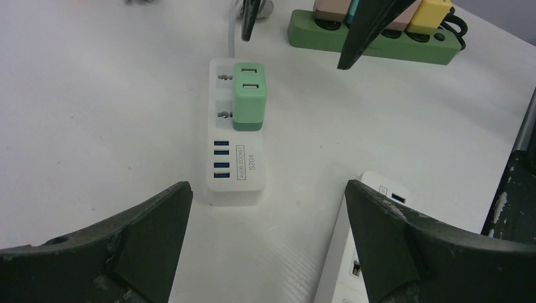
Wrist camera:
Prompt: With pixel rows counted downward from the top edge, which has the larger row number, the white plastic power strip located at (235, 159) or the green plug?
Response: the white plastic power strip

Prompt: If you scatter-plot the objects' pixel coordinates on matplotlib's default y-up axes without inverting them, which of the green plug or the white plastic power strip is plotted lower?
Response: the green plug

